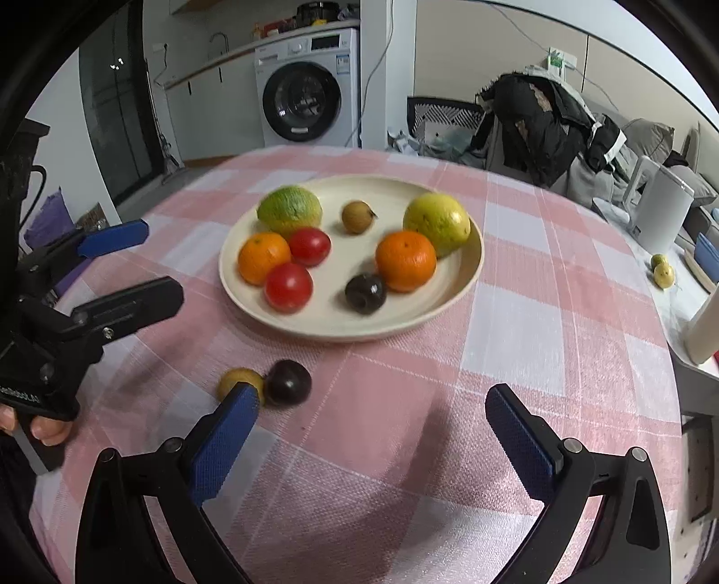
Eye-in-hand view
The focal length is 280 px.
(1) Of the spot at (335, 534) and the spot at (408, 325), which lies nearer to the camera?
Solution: spot at (335, 534)
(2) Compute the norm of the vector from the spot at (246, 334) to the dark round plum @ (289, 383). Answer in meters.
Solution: 0.060
